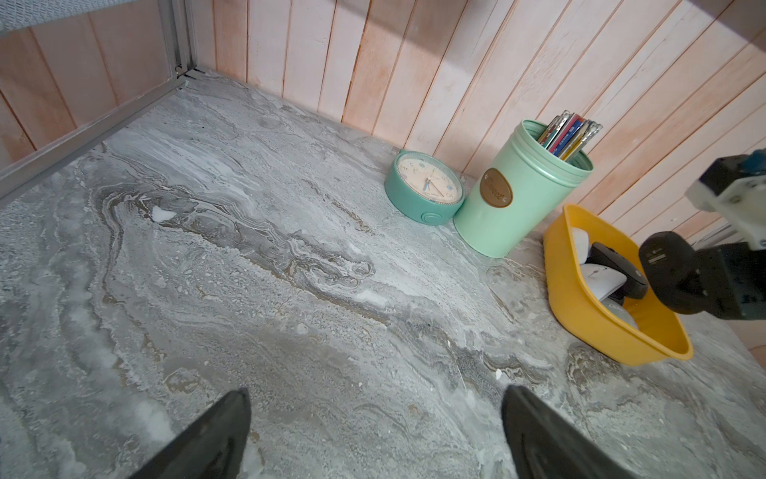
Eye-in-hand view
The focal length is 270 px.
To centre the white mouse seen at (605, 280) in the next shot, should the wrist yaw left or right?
right

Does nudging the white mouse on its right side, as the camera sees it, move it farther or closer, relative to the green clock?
closer

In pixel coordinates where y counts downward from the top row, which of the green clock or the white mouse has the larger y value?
the white mouse

